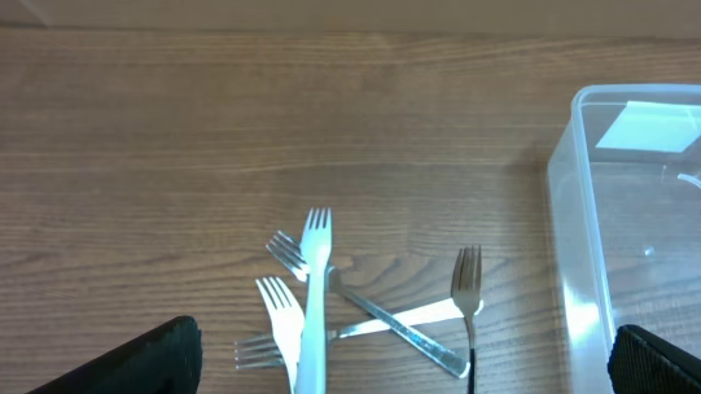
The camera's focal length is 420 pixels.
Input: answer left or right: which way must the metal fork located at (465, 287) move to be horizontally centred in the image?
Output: left
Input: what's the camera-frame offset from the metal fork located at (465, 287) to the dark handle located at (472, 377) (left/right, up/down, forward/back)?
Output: right by 0.0 inches, down by 2.5 inches, back by 1.2 inches
